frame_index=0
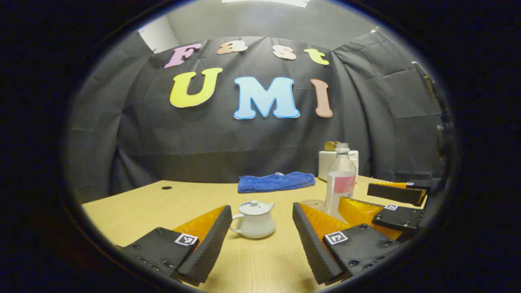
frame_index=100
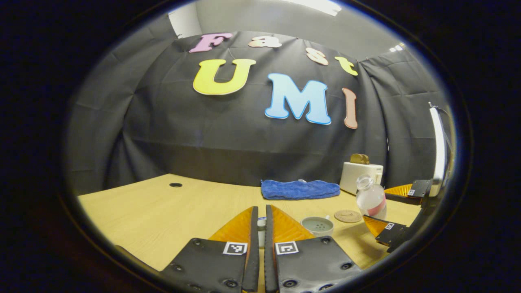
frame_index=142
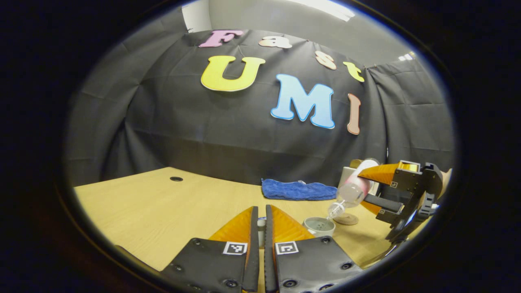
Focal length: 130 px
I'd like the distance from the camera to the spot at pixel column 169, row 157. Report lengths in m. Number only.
0.605
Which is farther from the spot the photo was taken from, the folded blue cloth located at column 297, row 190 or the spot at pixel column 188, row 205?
folded blue cloth located at column 297, row 190
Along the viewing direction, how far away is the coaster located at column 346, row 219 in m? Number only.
0.275
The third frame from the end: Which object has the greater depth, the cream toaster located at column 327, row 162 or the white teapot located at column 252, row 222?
cream toaster
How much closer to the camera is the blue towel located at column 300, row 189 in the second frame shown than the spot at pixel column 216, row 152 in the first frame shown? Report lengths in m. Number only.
0.086
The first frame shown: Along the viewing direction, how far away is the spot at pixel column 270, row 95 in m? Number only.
0.673
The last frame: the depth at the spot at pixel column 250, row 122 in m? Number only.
0.643
